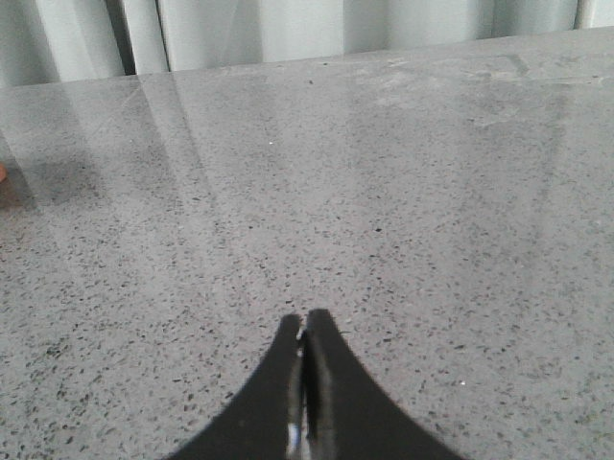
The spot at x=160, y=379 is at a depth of 18.9 cm.
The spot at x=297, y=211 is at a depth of 28.9 cm.
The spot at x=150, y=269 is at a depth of 25.2 cm.
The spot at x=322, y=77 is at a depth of 53.8 cm.
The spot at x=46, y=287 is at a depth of 24.8 cm.
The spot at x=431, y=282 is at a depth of 22.3 cm.
